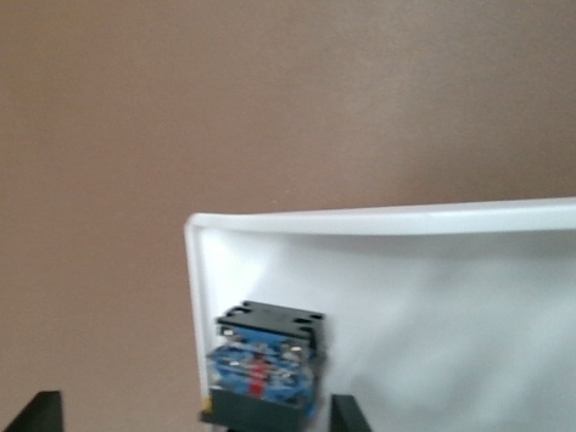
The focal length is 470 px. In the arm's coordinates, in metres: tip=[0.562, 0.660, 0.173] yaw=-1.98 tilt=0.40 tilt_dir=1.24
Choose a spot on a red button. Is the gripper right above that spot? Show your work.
Red button: at (259, 411)
Where the gripper would land: (212, 395)
Error right in the image: about 0.018 m
Error up in the image: about -0.003 m
Image right, in the arm's axes = (cos(yaw), sin(yaw)) = (cos(-1.98), sin(-1.98)) = (-0.398, -0.917)
Image up, in the arm's axes = (-sin(yaw), cos(yaw)) = (0.917, -0.398)
Move = error right * image right + error up * image up = 0.018 * (-0.398, -0.917) + (-0.003) * (0.917, -0.398) = (-0.010, -0.015) m
Goal = tip + move = (0.562, 0.660) + (-0.010, -0.015) = (0.552, 0.645) m
Distance to move = sqrt((-0.010)^2 + (-0.015)^2) = 0.018 m
Lined up (within 0.02 m)? 0.018 < 0.02, so yes
